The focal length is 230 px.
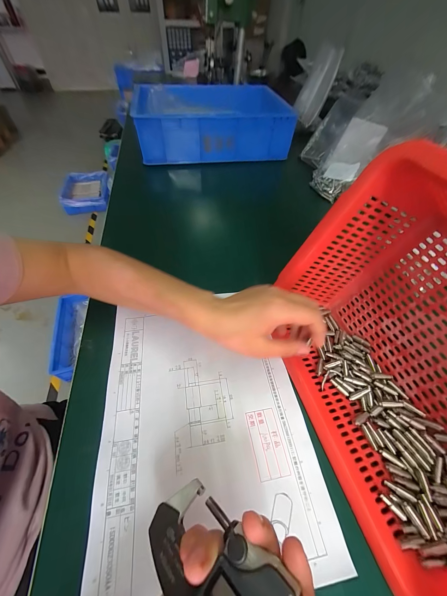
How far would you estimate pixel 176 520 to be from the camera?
0.162m

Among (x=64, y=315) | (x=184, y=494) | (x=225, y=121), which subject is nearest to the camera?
(x=184, y=494)

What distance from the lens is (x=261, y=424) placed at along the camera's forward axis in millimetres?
248

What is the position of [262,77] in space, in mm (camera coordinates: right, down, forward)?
(172, -982, 1027)

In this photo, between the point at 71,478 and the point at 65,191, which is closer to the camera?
the point at 71,478

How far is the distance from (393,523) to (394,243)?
263 mm

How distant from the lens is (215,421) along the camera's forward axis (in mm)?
249

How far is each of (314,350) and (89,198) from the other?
63.78 inches

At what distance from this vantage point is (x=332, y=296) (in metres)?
0.320

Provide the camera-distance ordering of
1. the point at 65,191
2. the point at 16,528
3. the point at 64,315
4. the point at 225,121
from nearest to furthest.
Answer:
the point at 16,528, the point at 225,121, the point at 64,315, the point at 65,191

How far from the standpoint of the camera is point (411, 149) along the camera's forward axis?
175mm

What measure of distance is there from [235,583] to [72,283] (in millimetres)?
286

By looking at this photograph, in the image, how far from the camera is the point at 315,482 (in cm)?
21.9

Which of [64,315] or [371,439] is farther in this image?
[64,315]

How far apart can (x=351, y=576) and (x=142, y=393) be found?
23.6 cm

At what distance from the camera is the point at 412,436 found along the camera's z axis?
0.744 feet

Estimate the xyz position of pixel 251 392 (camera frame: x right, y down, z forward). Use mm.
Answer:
(32, 110, 269)

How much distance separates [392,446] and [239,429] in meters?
0.151

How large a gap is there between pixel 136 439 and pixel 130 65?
6.258 feet

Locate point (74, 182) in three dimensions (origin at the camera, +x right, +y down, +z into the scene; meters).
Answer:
(-1.001, -0.776, 1.552)

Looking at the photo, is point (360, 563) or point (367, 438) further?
point (367, 438)

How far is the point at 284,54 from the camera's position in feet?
3.468

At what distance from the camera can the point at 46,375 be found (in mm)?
1189
